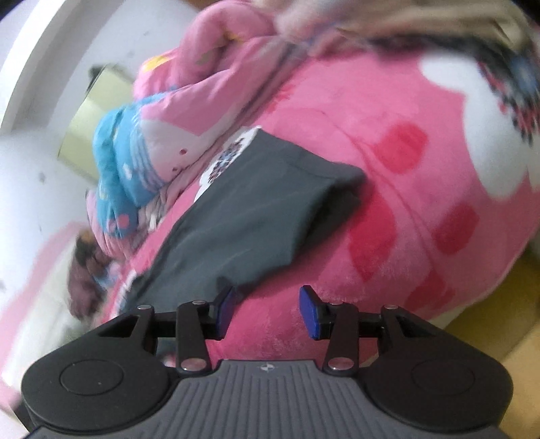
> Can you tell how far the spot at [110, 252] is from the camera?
103.7 centimeters
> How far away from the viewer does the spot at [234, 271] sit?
22.1 centimeters
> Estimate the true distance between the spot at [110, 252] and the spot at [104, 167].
45.1 centimeters
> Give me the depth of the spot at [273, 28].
51.3 centimeters
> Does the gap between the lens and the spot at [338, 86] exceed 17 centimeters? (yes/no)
yes
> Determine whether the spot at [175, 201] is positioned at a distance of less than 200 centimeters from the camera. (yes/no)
yes
